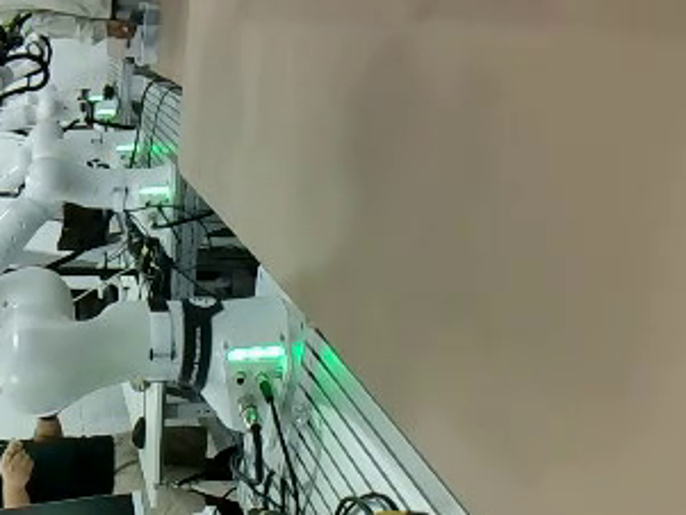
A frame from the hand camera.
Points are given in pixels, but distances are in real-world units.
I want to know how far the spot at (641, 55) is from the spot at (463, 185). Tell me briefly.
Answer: Roughly 14.3 cm.
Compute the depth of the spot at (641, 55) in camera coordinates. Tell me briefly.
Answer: 29.8 cm, roughly.
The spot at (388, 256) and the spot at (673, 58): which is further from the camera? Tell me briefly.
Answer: The spot at (388, 256), I'd say.
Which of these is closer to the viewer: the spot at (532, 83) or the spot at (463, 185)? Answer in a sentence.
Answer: It's the spot at (532, 83).
